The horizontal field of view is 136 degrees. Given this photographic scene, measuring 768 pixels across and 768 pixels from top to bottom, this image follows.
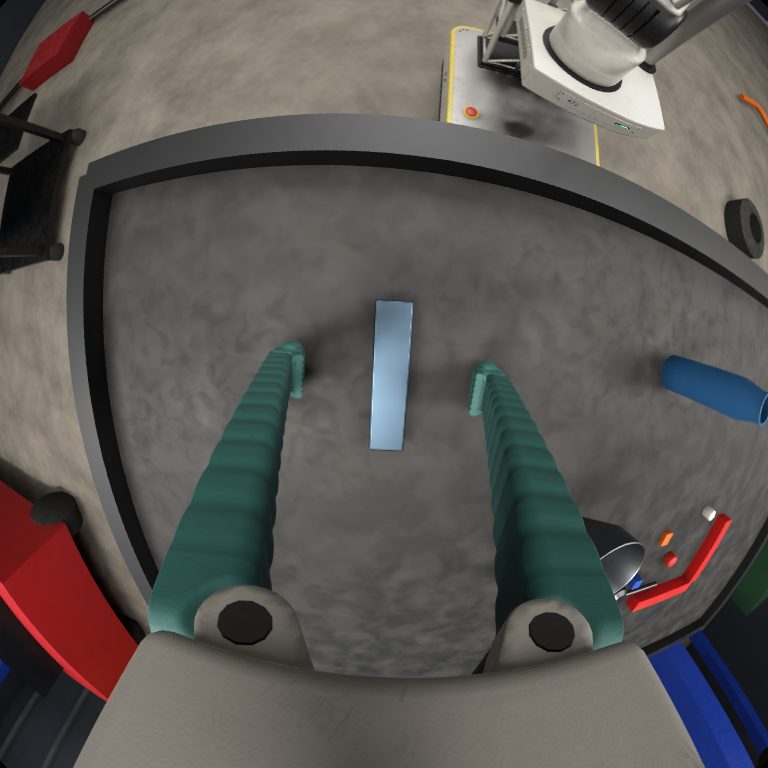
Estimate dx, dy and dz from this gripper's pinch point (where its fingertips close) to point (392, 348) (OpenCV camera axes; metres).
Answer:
(0.003, -0.023, -0.023)

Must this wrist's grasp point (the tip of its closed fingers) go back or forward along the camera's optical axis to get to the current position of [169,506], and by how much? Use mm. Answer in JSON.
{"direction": "forward", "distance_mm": 56}

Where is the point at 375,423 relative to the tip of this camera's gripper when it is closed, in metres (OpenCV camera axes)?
(-0.012, 0.044, -0.005)

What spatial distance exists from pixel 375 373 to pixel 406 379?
0.092 ft

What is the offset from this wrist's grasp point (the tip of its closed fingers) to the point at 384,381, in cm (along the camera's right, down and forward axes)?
(-0.3, 0.6, -1.6)

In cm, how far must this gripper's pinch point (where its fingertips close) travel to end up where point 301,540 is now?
23.7

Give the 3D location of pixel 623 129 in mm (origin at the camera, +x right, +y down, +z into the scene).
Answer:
(548, -582, 431)

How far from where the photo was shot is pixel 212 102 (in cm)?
87.5

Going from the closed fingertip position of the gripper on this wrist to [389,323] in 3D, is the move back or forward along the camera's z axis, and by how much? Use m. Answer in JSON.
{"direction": "back", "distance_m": 0.029}

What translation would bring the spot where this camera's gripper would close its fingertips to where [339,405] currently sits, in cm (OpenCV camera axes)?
(-4.8, 2.9, 1.4)

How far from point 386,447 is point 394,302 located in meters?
0.134

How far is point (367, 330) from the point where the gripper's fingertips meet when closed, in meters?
0.046

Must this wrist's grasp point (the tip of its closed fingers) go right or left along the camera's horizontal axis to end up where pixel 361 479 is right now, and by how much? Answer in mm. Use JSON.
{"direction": "left", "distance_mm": 28}

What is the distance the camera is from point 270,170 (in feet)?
0.839

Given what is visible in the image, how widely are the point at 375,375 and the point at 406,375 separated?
0.090 ft

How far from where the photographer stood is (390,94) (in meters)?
0.893

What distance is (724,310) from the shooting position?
0.277 metres

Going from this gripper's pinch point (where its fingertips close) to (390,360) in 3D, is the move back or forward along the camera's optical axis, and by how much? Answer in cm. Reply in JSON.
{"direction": "back", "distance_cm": 2.1}

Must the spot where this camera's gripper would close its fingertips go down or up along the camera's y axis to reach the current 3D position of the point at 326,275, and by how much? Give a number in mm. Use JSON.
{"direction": "up", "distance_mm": 92}

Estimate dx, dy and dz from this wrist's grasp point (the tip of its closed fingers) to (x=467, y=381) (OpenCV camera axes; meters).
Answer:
(0.077, 0.005, 0.006)
